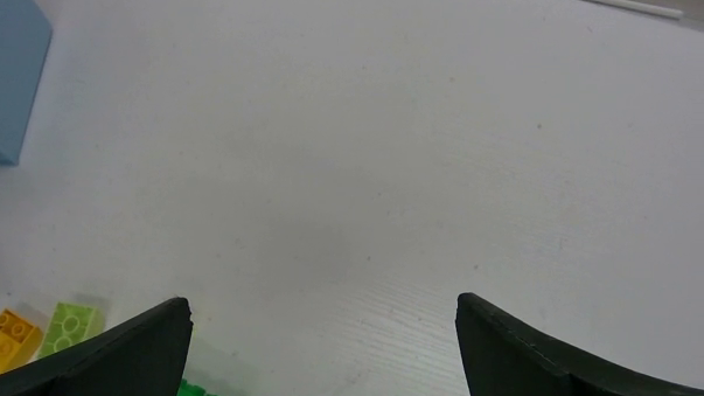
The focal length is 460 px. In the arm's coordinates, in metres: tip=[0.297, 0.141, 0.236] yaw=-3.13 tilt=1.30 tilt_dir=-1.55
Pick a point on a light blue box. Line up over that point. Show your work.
Light blue box: pixel (5, 27)
Spot straight below the gripper: (339, 389)
Error right in the picture ~ -0.292 m
Error up in the picture ~ 0.299 m
Picture right, in the arm's axes = (cos(yaw), sin(yaw)) = (cos(-3.13), sin(-3.13)) = (-1.000, -0.012)
Picture up, in the arm's axes = (-sin(yaw), cos(yaw)) = (0.012, -1.000)
Move = error right * picture right + error up * picture up = -0.292 * (-1.000, -0.012) + 0.299 * (0.012, -1.000) = (0.296, -0.295) m
Goal = tip + move = (0.297, 0.141) + (0.296, -0.295) = (0.593, -0.154) m
Distance to move = sqrt(0.296**2 + (-0.295)**2) = 0.418 m
Lined up before moving (within 0.02 m)? 0.418 >= 0.02, so no
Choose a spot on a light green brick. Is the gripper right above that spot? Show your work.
Light green brick: pixel (75, 324)
Spot straight below the gripper: (339, 389)
Error right in the picture ~ -0.196 m
Error up in the picture ~ 0.045 m
Picture right, in the arm's axes = (cos(yaw), sin(yaw)) = (cos(-3.13), sin(-3.13)) = (-1.000, -0.012)
Picture up, in the arm's axes = (-sin(yaw), cos(yaw)) = (0.012, -1.000)
Move = error right * picture right + error up * picture up = -0.196 * (-1.000, -0.012) + 0.045 * (0.012, -1.000) = (0.197, -0.043) m
Goal = tip + move = (0.297, 0.141) + (0.197, -0.043) = (0.494, 0.098) m
Distance to move = sqrt(0.197**2 + (-0.043)**2) = 0.202 m
Lined up (within 0.02 m)? 0.202 >= 0.02, so no
